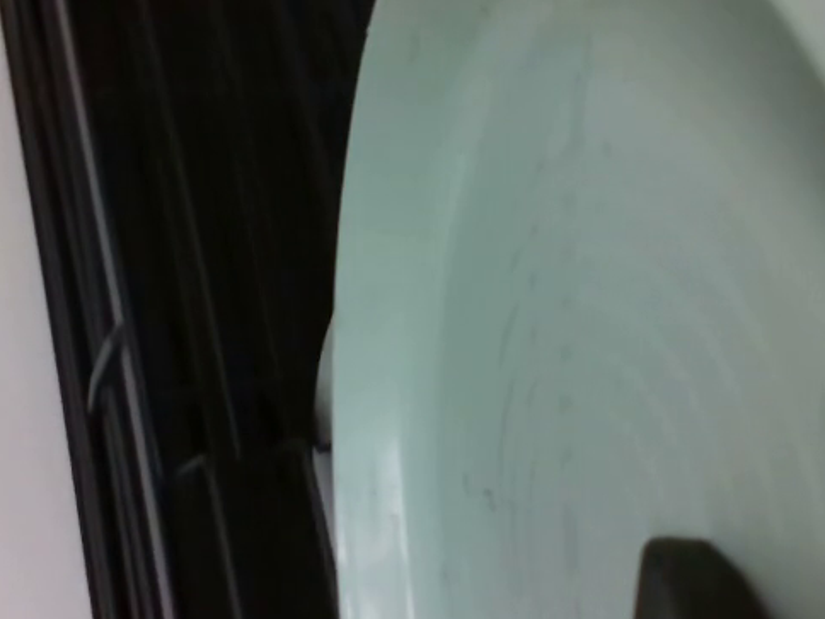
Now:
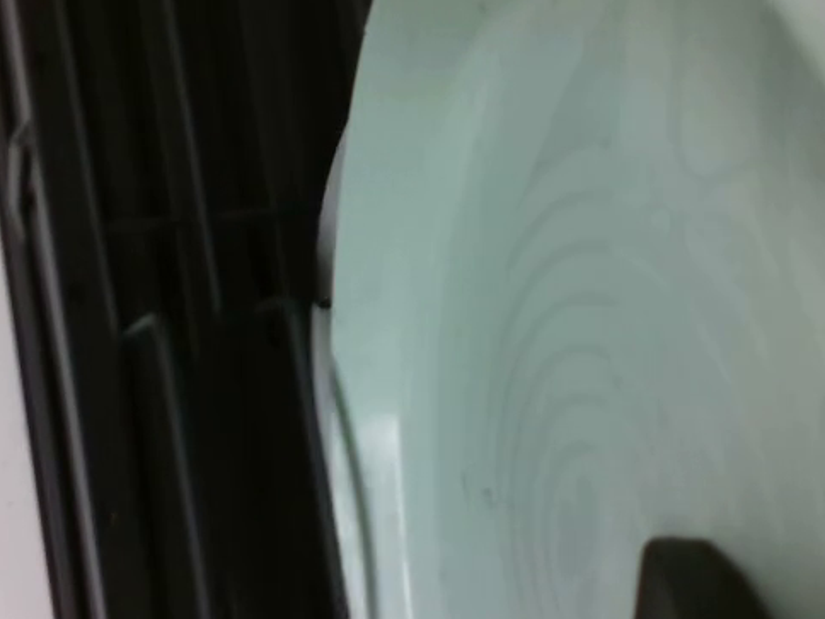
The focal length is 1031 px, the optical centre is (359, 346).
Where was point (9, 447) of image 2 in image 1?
[77, 593]
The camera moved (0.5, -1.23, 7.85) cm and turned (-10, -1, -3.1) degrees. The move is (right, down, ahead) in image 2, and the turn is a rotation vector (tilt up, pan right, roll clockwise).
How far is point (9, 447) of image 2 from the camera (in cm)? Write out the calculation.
Same point in image 1: (77, 593)
Lens distortion: small
Corrected for the turn = (77, 593) rotated by (10, 1, 3.1) degrees = (95, 393)
Disparity in x = 95 - 9 = 86 px
Pixels from centre = 95 - 359 = -264 px
Depth = (focal length * move right - pixels from centre * move ahead) / disparity = (1031 * 0.5 - (-264) * 7.85) / 86 = (515.5 - (-2072.4)) / 86 = 2587.9 / 86 = 30.1 cm
